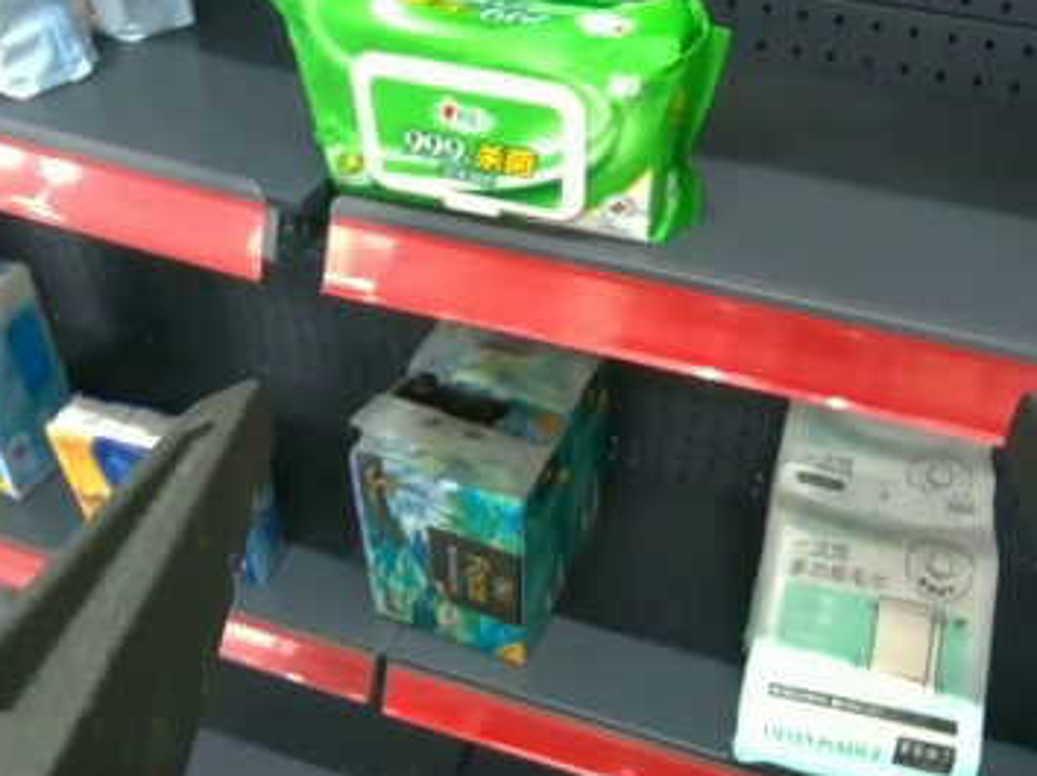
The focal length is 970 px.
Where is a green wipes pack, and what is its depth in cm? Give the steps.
Position in the image: (502, 92)
Edges: (302, 80), (701, 122)
Size in the image = √((701 - 302)² + (122 - 80)²) = 401 px
Physical size ≈ 18.8 cm
Distance from the camera = focal length · physical size / size in the image = 970 · 18.8 / 401 = 45.5 cm
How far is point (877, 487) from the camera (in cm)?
74.8
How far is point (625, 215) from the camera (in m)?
0.462
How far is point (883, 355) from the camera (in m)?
0.439
